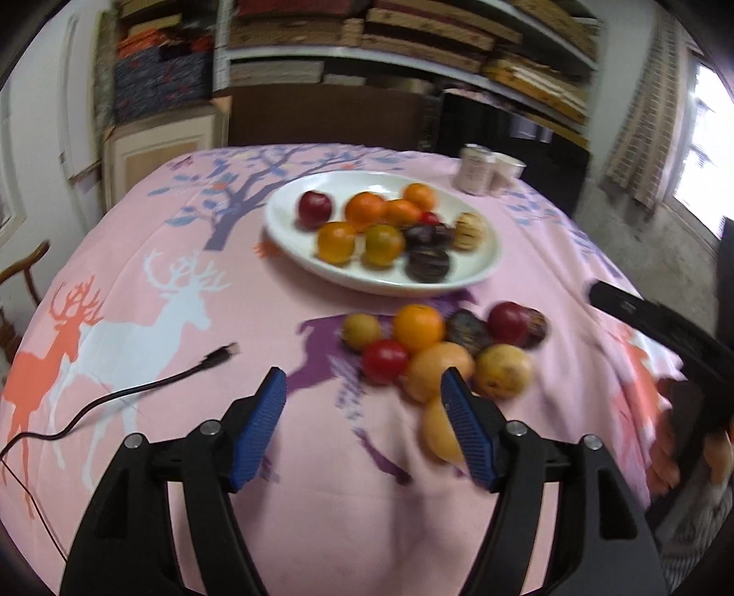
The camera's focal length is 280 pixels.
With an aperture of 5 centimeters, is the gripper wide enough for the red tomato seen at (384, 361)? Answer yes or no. yes
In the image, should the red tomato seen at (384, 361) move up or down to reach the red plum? up
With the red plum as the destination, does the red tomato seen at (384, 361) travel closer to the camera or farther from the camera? farther
